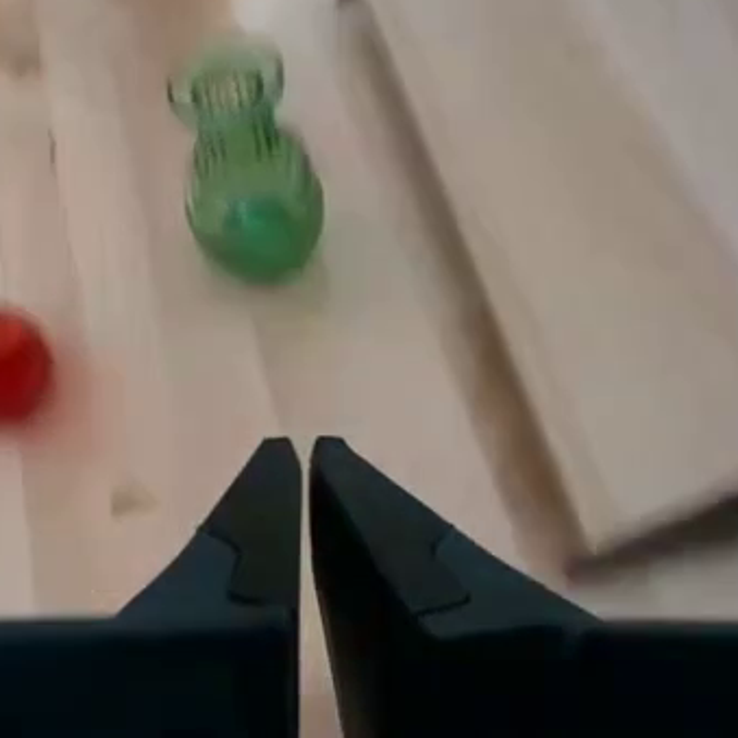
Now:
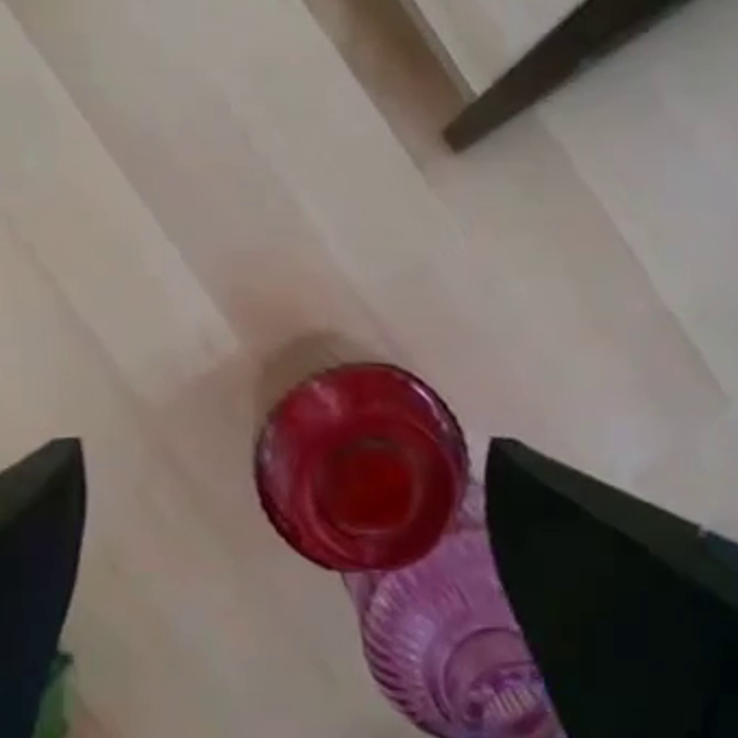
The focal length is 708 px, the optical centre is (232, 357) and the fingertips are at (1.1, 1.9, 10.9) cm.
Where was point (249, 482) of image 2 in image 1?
out of view
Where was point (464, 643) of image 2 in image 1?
out of view
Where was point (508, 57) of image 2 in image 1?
[623, 518]
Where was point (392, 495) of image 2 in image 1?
out of view
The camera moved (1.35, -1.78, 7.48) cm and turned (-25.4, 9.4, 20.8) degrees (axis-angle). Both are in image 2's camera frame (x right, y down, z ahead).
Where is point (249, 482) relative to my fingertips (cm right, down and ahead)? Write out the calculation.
Match in image 1: out of view, so can't triangulate
Depth ~ 28.3 cm
Right of the camera = (x - centre x) * depth / focal length = (249 - 232) * 28.3 / 708 = 0.7 cm
Down from the camera = (y - centre y) * depth / focal length = (482 - 357) * 28.3 / 708 = 5.0 cm
From the fingertips = (right, down, depth) - fingertips = (0.7, 5.0, 28.3) - (1.1, 1.9, 10.9) = (-0.4, 3.1, 17.4) cm
Would closing now pinch that exact spot? no
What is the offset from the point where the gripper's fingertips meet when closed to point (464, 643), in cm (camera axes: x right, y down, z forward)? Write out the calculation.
Match in image 1: out of view, so can't triangulate
Depth ~ 17.3 cm
Right of the camera = (x - centre x) * depth / focal length = (464 - 232) * 17.3 / 708 = 5.7 cm
Down from the camera = (y - centre y) * depth / focal length = (643 - 357) * 17.3 / 708 = 7.0 cm
From the fingertips = (right, down, depth) - fingertips = (5.7, 7.0, 17.3) - (1.1, 1.9, 10.9) = (4.6, 5.1, 6.4) cm
Would closing now pinch that exact spot? no
